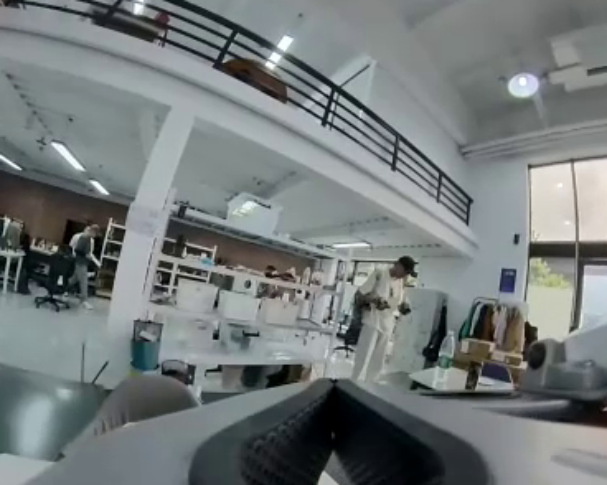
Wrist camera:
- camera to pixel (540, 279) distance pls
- 336.0 cm.
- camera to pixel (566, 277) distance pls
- 296.6 cm.
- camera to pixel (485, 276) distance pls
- 406.2 cm.
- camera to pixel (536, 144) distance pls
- 352.0 cm.
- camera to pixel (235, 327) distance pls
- 226.5 cm.
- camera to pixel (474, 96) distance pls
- 424.7 cm.
